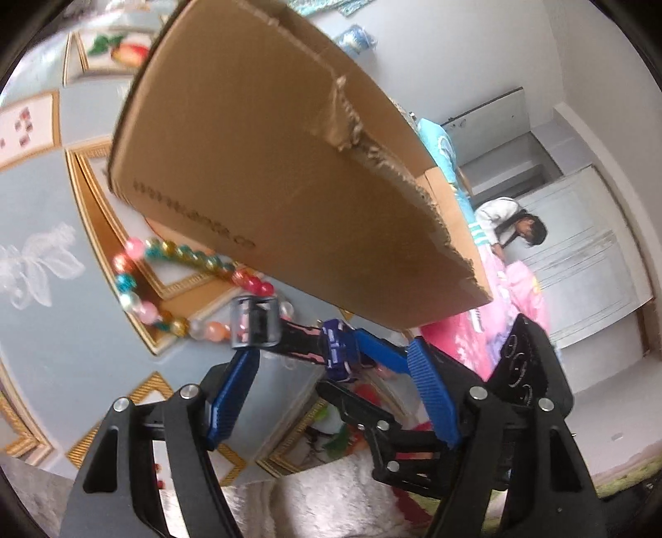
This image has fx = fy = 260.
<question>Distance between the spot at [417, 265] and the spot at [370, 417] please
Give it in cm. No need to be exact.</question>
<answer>~10 centimetres</answer>
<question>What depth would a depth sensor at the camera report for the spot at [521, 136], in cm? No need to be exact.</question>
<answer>~217 centimetres</answer>
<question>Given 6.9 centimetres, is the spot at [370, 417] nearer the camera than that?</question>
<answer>no</answer>
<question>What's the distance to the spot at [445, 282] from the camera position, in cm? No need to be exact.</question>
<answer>~18 centimetres</answer>
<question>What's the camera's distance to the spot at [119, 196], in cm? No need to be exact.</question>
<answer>~10 centimetres</answer>
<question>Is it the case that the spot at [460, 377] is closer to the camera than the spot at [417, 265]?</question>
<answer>yes</answer>
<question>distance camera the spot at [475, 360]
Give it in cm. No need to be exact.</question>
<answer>~43 centimetres</answer>
